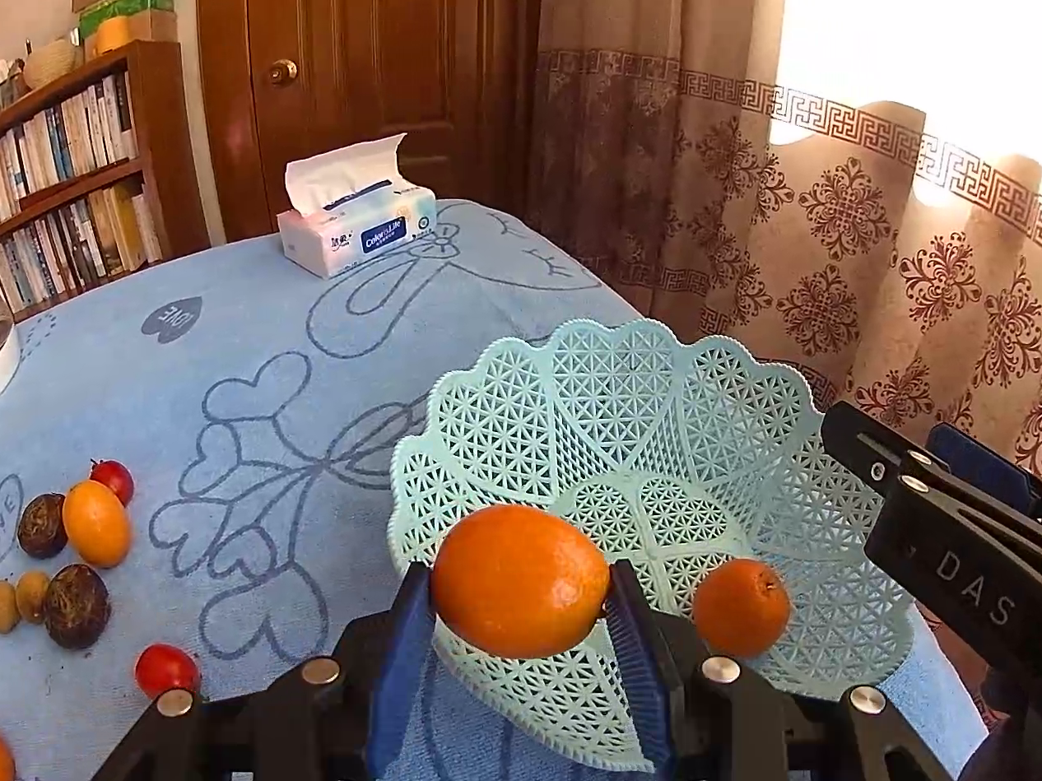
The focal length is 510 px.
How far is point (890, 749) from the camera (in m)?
0.049
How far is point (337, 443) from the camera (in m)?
0.262
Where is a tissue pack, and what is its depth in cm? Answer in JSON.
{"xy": [353, 207], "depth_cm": 39.2}
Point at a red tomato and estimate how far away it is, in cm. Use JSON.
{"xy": [165, 668], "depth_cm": 14.6}
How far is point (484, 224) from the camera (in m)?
0.478
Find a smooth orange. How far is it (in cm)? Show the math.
Pixel: (518, 583)
Edges: (440, 547), (596, 618)
Size in pixels = √((596 - 440)² + (618 - 547)²) = 171 px
Real size ≈ 3.8 cm
Depth = focal length · real size / size in pixels = 510 · 3.8 / 171 = 11.3 cm
